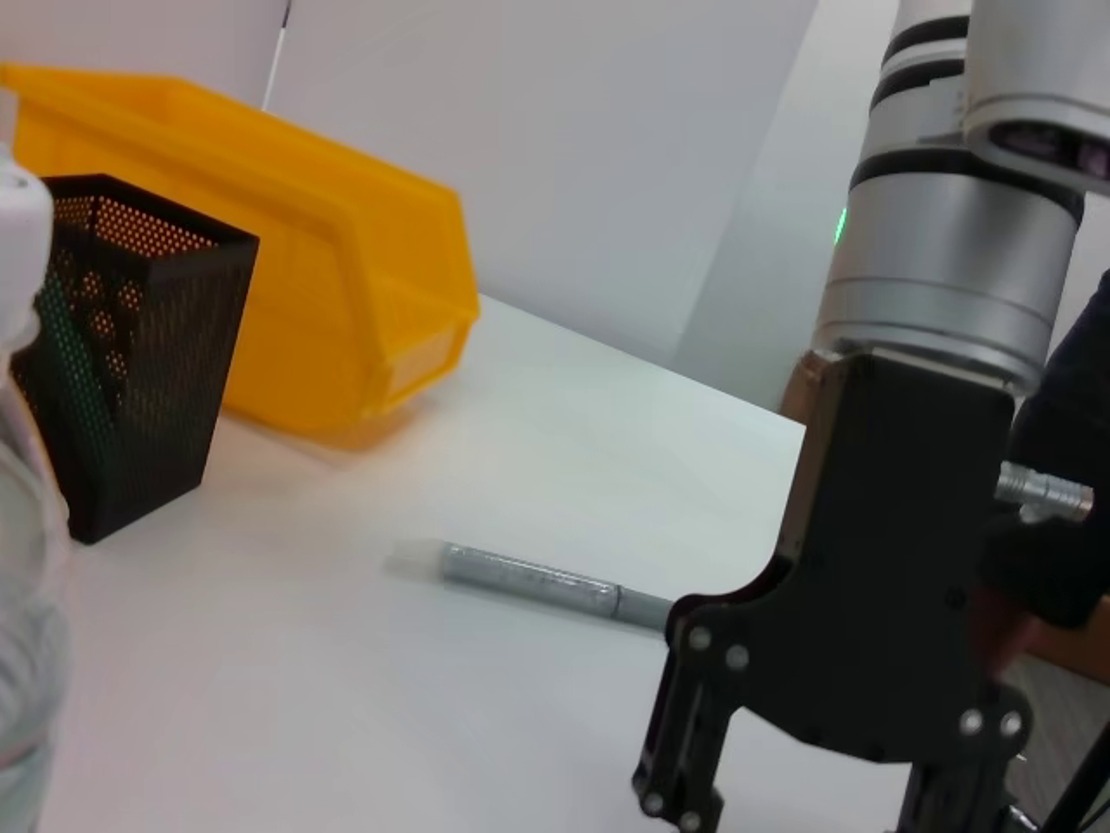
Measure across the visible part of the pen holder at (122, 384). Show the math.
Physical size ≈ 13.4 cm
Opposite edges: (77, 540), (155, 196)
Size in pixels = √((155 - 77)² + (540 - 196)²) = 353 px
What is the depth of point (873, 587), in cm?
24.6
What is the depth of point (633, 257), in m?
0.872
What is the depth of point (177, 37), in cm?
73.3
